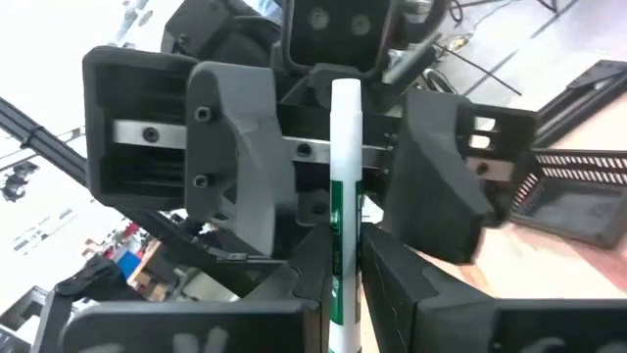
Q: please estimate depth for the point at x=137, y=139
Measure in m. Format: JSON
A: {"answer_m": 0.13}
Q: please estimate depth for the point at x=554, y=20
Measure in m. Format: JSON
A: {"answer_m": 2.44}
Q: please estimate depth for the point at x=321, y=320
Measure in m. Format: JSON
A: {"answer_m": 0.06}
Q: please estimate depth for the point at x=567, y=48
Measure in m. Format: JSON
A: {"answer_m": 2.07}
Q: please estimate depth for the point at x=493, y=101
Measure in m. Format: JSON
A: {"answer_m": 2.25}
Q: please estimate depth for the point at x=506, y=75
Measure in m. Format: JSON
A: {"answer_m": 2.40}
